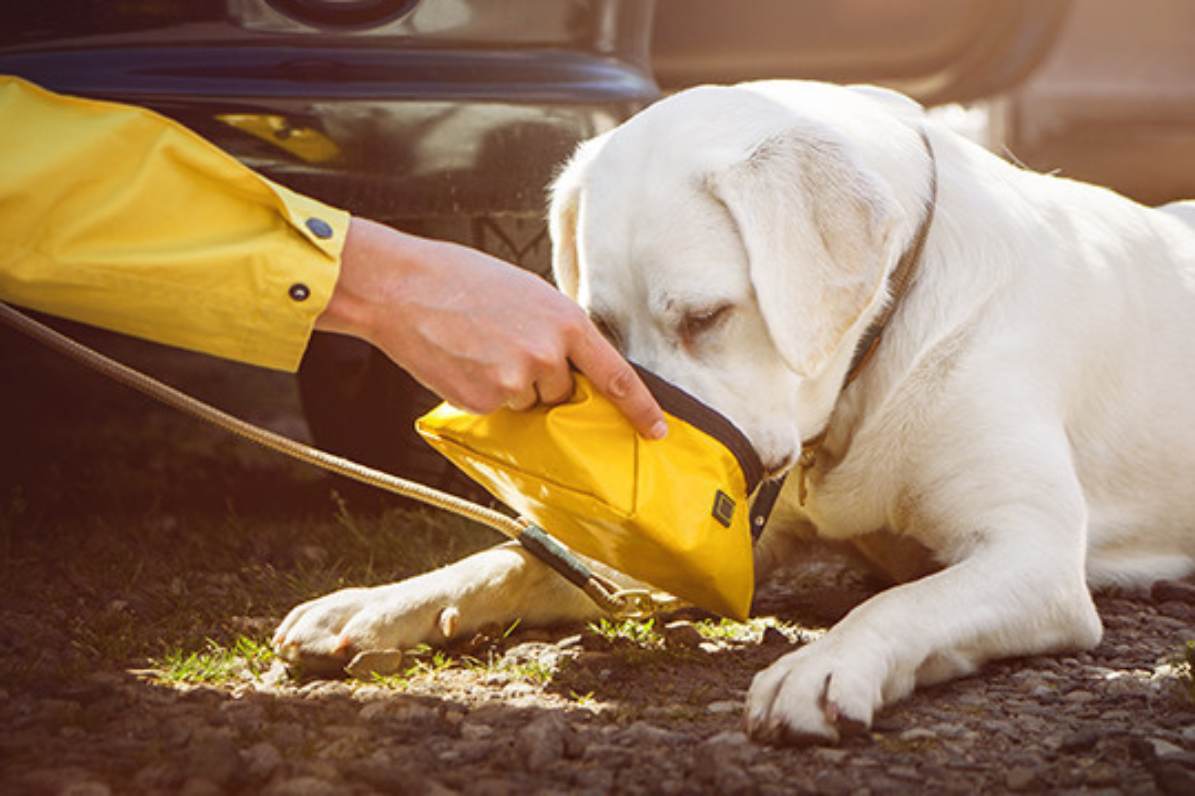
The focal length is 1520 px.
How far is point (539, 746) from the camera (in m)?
1.93
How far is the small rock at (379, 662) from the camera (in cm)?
232.4
